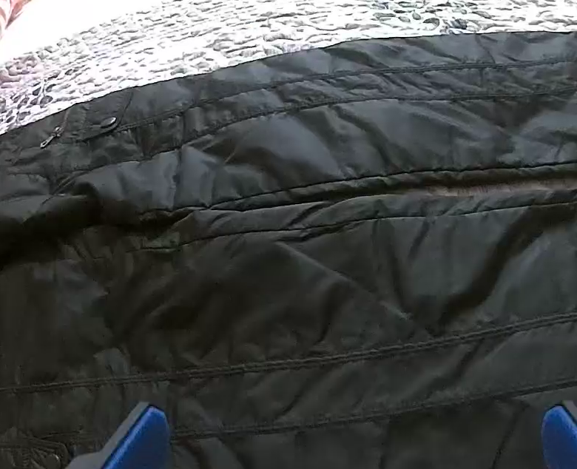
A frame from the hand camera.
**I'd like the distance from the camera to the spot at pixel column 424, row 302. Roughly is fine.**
The camera is 29 cm from the spot at pixel column 424, row 302.

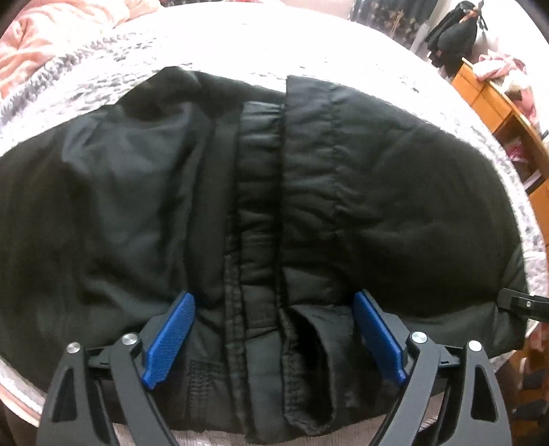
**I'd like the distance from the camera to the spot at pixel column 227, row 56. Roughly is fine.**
The camera is 27 cm from the spot at pixel column 227, row 56.

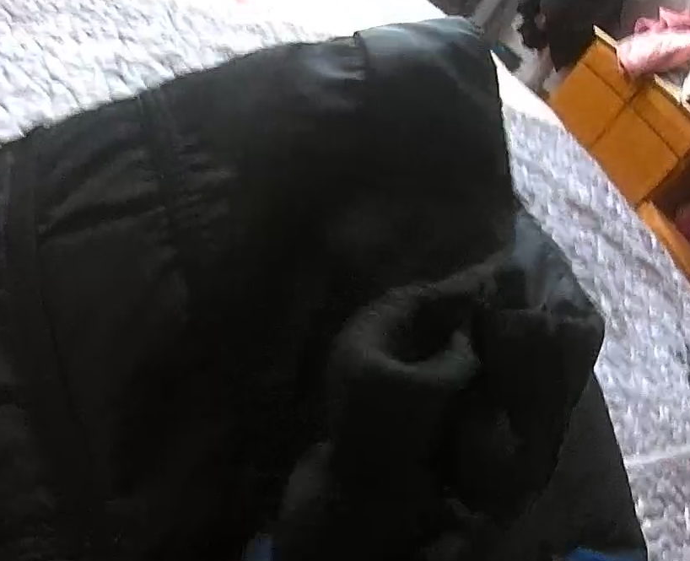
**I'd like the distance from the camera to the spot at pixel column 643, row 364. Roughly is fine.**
The camera is 44 cm from the spot at pixel column 643, row 364.

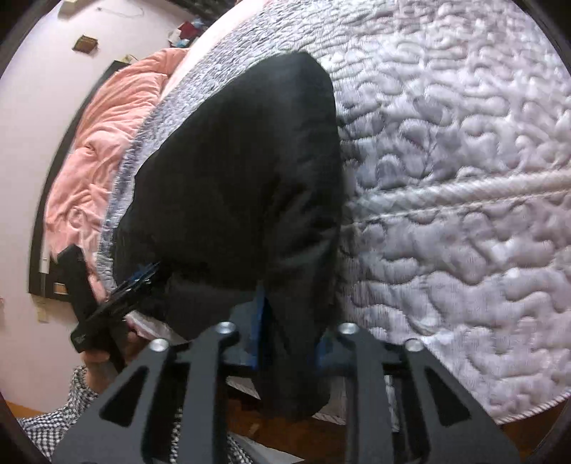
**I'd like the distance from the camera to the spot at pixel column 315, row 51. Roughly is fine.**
The camera is 18 cm from the spot at pixel column 315, row 51.

